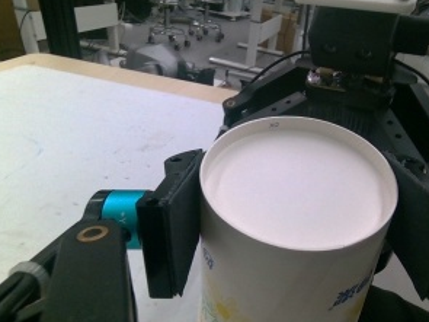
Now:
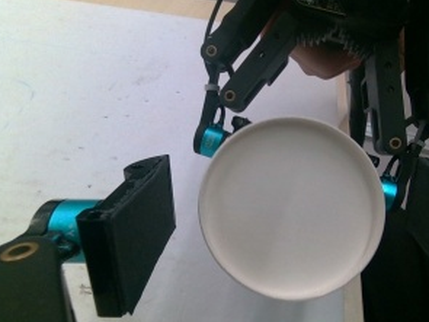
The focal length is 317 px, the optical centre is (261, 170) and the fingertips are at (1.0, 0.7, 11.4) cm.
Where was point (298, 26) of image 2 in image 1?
[306, 100]
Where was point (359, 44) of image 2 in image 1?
[359, 114]
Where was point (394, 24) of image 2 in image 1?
[385, 96]
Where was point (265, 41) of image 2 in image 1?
[276, 103]
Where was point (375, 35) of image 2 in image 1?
[372, 107]
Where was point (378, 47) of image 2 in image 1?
[378, 112]
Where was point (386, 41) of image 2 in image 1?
[383, 109]
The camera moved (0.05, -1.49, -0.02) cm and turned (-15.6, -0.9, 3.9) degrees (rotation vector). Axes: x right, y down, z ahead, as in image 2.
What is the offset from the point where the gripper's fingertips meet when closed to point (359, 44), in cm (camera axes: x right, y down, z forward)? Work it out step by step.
Same point in image 1: (359, 114)
Lens distortion: small
Corrected for the turn = (359, 114) rotated by (15.6, 0.9, -3.9) degrees = (367, 10)
Disparity in y = 10 - 44 = -34 px
Pixels from centre = 10 - 170 = -160 px
Depth = (focal length * move down - pixels from centre * move ahead) / disparity = (317 * (-1.49) - (-160) * (-0.02)) / (-34) = (-472.33 - 3.2) / (-34) = -475.53 / (-34) = 14.0 cm
Right of the camera = (x - centre x) * depth / focal length = (359 - 261) * 14.0 / 317 = 4.3 cm
Down from the camera = (y - centre y) * depth / focal length = (44 - 170) * 14.0 / 317 = -5.6 cm
From the fingertips = (right, down, depth) - fingertips = (4.3, -5.6, 14.0) - (1.0, 0.7, 11.4) = (3.3, -6.3, 2.6) cm
Is that point where the fingertips would close? no
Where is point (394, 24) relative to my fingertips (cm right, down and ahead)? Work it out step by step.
Same point in image 1: (385, 96)
Lens distortion: small
Corrected for the turn = (385, 96) rotated by (15.6, 0.9, -3.9) degrees = (396, -15)
Disparity in y = -15 - 24 = -39 px
Pixels from centre = -15 - 170 = -185 px
Depth = (focal length * move down - pixels from centre * move ahead) / disparity = (317 * (-1.49) - (-185) * (-0.02)) / (-39) = (-472.33 - 3.7) / (-39) = -476.03 / (-39) = 12.2 cm
Right of the camera = (x - centre x) * depth / focal length = (394 - 261) * 12.2 / 317 = 5.1 cm
Down from the camera = (y - centre y) * depth / focal length = (24 - 170) * 12.2 / 317 = -5.6 cm
From the fingertips = (right, down, depth) - fingertips = (5.1, -5.6, 12.2) - (1.0, 0.7, 11.4) = (4.1, -6.3, 0.8) cm
Is that point where the fingertips would close? no
